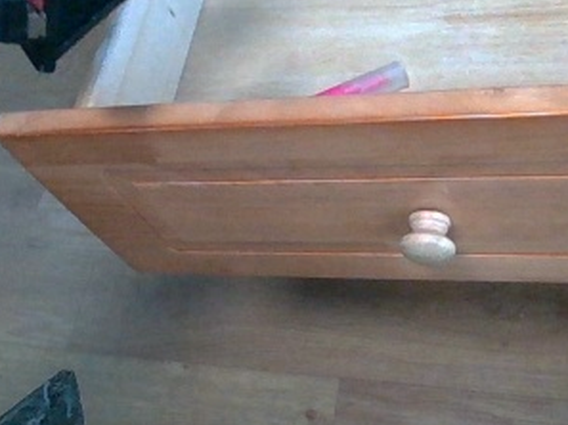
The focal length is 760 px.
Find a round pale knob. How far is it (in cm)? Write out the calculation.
Pixel: (427, 247)
Edges: (428, 211), (428, 265)
Size in the image = 265 − 211 = 54 px
Real size ≈ 2.5 cm
Depth = focal length × real size / size in the image = 760 × 2.5 / 54 = 35.2 cm
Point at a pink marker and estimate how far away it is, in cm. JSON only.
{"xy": [389, 77], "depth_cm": 42.3}
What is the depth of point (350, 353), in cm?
67.6
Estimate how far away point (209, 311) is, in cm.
73.6
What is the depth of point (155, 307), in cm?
75.4
